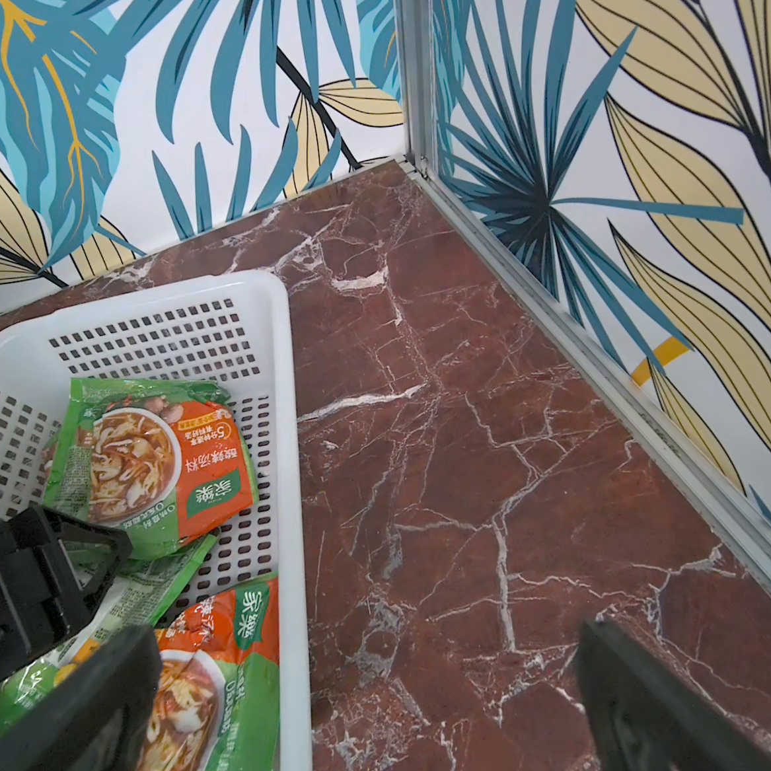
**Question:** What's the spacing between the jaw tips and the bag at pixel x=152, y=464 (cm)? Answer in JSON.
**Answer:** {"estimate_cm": 33.4}

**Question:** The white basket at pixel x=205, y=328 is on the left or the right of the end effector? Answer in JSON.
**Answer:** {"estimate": "left"}

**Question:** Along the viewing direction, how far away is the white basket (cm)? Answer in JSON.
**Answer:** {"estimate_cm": 39.3}

